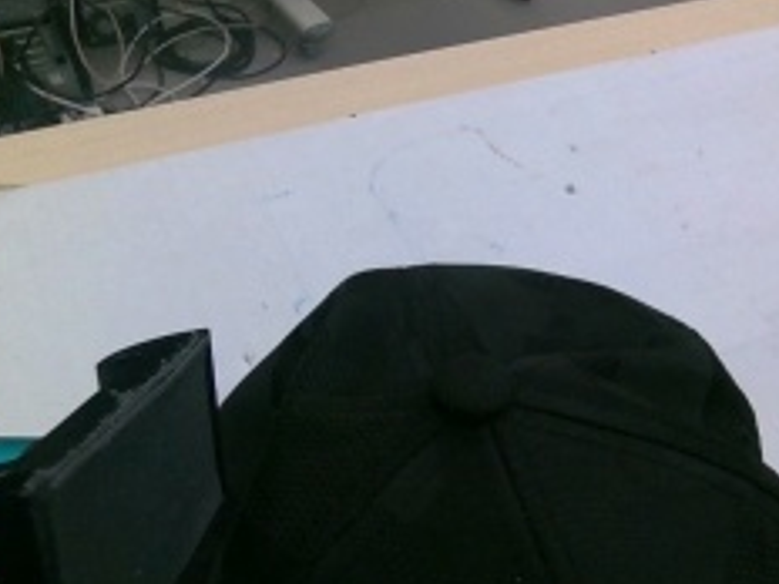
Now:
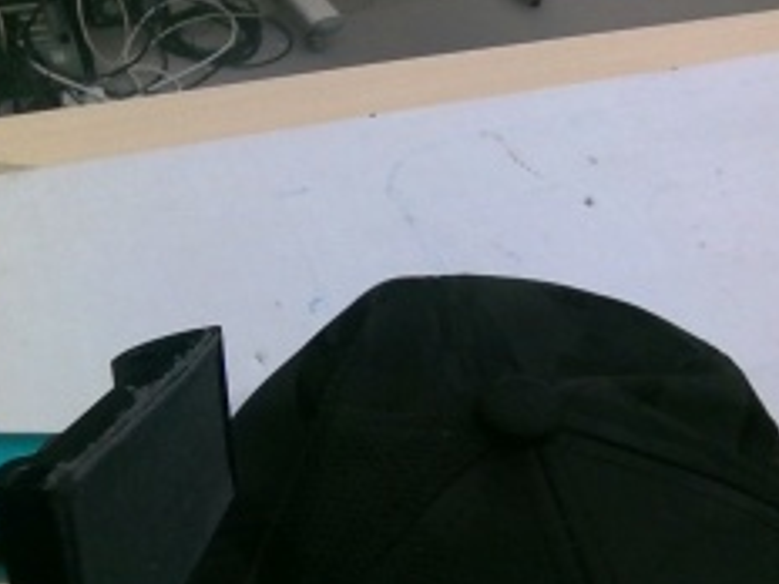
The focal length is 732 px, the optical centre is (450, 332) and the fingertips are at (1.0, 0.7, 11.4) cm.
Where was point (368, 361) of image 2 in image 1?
[331, 350]
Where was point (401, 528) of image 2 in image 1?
[358, 507]
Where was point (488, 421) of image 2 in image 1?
[441, 401]
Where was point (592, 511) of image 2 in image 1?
[545, 483]
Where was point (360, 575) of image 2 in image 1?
[319, 554]
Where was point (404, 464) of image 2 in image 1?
[361, 447]
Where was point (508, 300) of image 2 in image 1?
[474, 286]
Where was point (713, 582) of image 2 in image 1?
[666, 546]
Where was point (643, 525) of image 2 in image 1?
[595, 494]
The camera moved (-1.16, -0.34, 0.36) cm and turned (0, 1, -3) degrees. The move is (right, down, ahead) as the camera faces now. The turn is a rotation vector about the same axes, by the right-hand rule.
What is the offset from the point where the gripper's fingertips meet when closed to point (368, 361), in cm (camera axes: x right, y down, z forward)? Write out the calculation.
Match in image 1: (331, 350)
Lens distortion: small
With the camera's turn undone = (331, 350) rotated by (0, -1, 3) degrees = (317, 343)
Parallax in x = 317 - 368 = -51 px
Pixels from centre = 317 - 450 = -133 px
Depth = (focal length * move right - pixels from centre * move ahead) / parallax = (732 * (-1.16) - (-133) * 0.36) / (-51) = (-849.12 - (-47.88)) / (-51) = -801.24 / (-51) = 15.7 cm
Right of the camera = (x - centre x) * depth / focal length = (368 - 450) * 15.7 / 732 = -1.8 cm
Down from the camera = (y - centre y) * depth / focal length = (361 - 332) * 15.7 / 732 = 0.6 cm
From the fingertips = (right, down, depth) - fingertips = (-1.8, 0.6, 15.7) - (1.0, 0.7, 11.4) = (-2.8, -0.1, 4.3) cm
Between the fingers? no
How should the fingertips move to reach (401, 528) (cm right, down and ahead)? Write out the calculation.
Match in image 1: (358, 507)
Lens distortion: small
With the camera's turn undone = (358, 507) rotated by (0, -1, 3) degrees = (336, 502)
Parallax in x = 336 - 401 = -65 px
Pixels from centre = 336 - 450 = -114 px
Depth = (focal length * move right - pixels from centre * move ahead) / parallax = (732 * (-1.16) - (-114) * 0.36) / (-65) = (-849.12 - (-41.04)) / (-65) = -808.08 / (-65) = 12.4 cm
Right of the camera = (x - centre x) * depth / focal length = (401 - 450) * 12.4 / 732 = -0.8 cm
Down from the camera = (y - centre y) * depth / focal length = (528 - 332) * 12.4 / 732 = 3.3 cm
From the fingertips = (right, down, depth) - fingertips = (-0.8, 3.3, 12.4) - (1.0, 0.7, 11.4) = (-1.8, 2.6, 1.0) cm
Between the fingers? no
